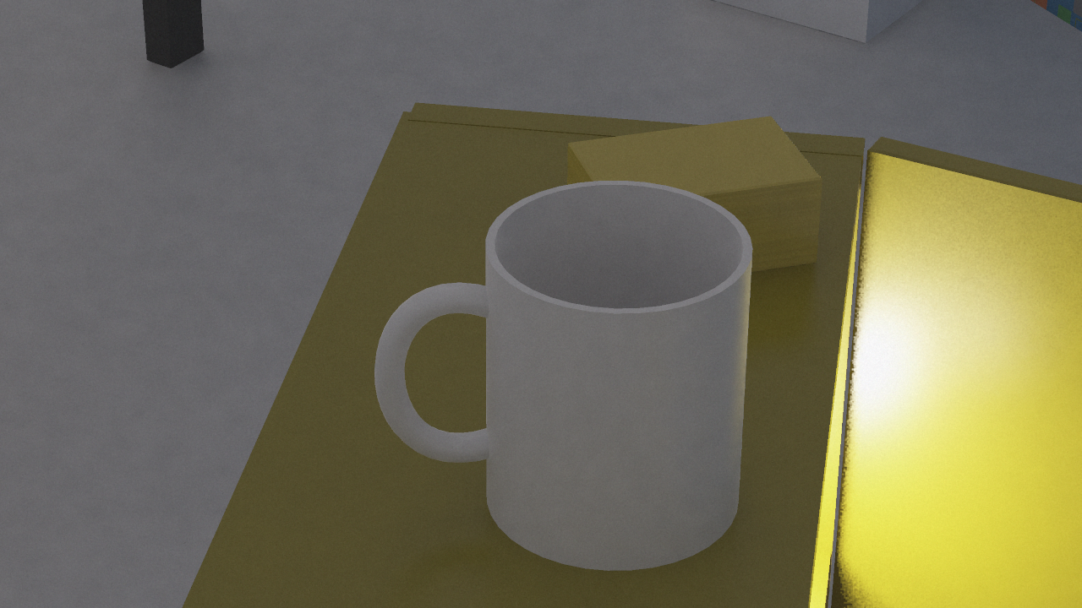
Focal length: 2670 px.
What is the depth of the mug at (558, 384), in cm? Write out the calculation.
Physical span ≈ 12.5 cm
Edges: (549, 559), (570, 184)
Span in pixels = √((570 - 549)² + (559 - 184)²) = 376 px
Depth = focal length · physical span / span in pixels = 2670 · 12.5 / 376 = 88.8 cm
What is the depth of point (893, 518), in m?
1.209
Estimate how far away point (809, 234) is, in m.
1.035
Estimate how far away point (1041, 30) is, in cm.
427.9
